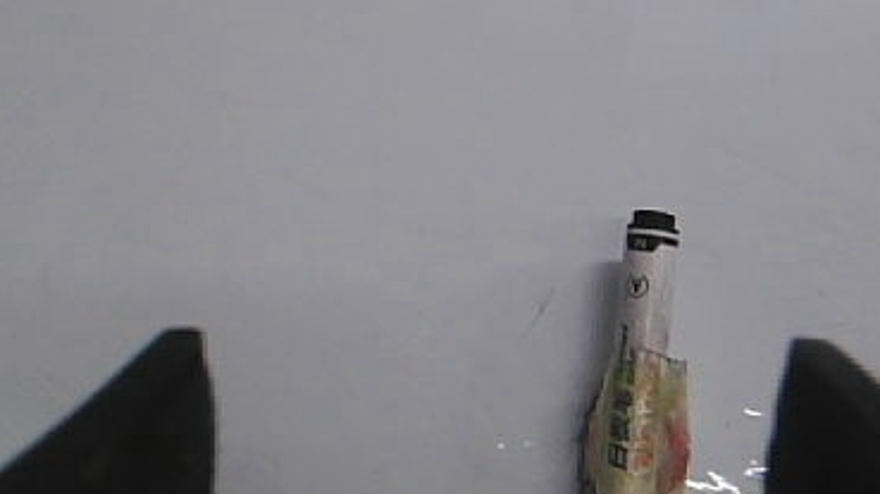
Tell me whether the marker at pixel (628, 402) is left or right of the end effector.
right

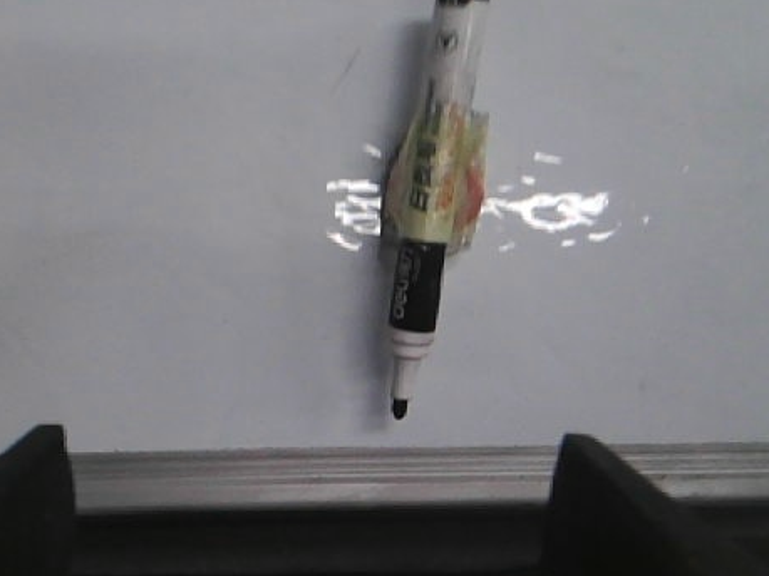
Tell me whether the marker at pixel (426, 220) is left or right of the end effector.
right

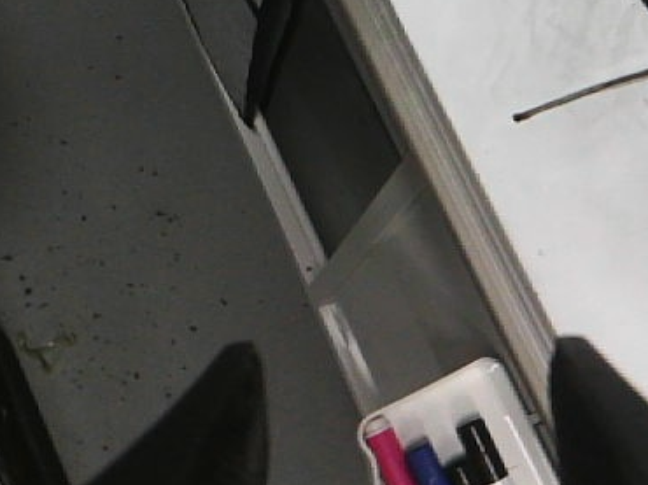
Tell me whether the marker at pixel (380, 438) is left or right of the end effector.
left

